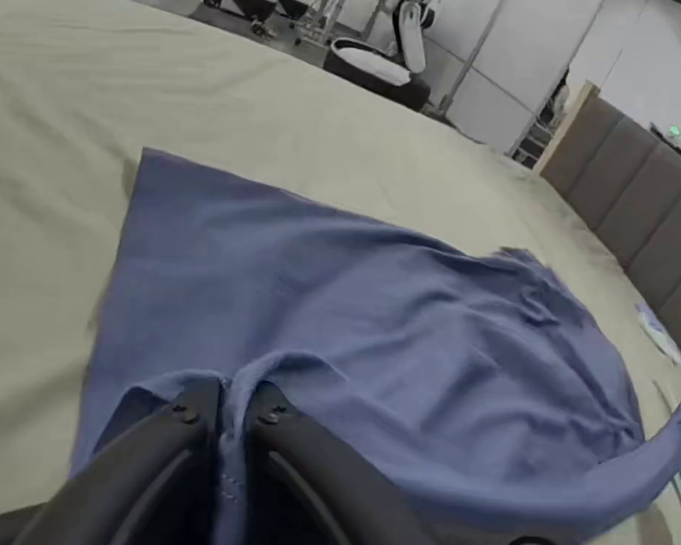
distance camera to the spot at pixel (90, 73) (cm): 40.5
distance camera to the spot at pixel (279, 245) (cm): 33.4
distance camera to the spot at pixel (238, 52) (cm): 74.3
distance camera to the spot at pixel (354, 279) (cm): 36.2
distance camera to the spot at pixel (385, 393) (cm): 26.4
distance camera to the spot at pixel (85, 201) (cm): 26.8
